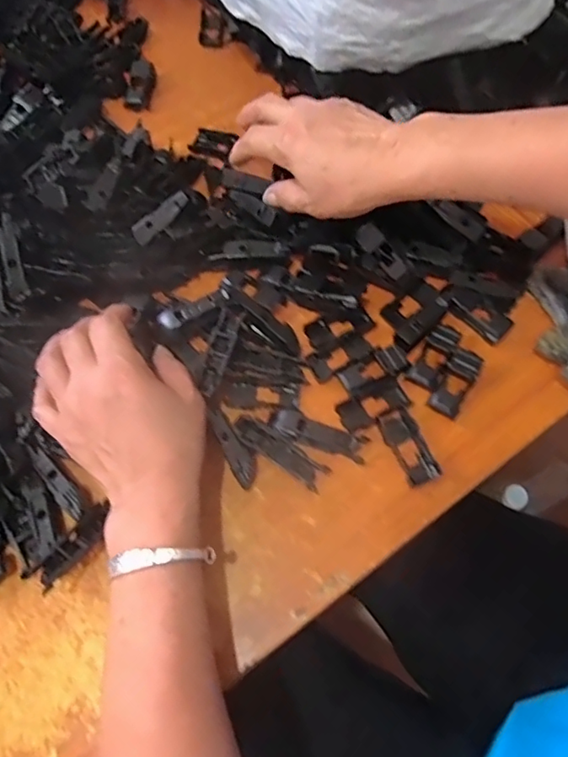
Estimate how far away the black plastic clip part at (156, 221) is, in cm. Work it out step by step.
Edges: (135, 238), (187, 196)
Actual size ≈ 5.3 cm
Size in the image = √((187 - 135)² + (238 - 196)²) = 67 px
Focal length ≈ 560 px
Depth = focal length · actual size / size in the image = 560 · 5.3 / 67 = 44.3 cm
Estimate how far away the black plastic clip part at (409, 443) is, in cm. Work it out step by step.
Edges: (389, 411), (426, 482)
Actual size ≈ 5.7 cm
Size in the image = √((426 - 389)² + (482 - 411)²) = 80 px
Depth = focal length · actual size / size in the image = 560 · 5.7 / 80 = 39.9 cm
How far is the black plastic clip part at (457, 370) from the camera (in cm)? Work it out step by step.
Edges: (470, 351), (436, 412)
Actual size ≈ 5.1 cm
Size in the image = √((470 - 436)² + (412 - 351)²) = 70 px
Depth = focal length · actual size / size in the image = 560 · 5.1 / 70 = 40.8 cm
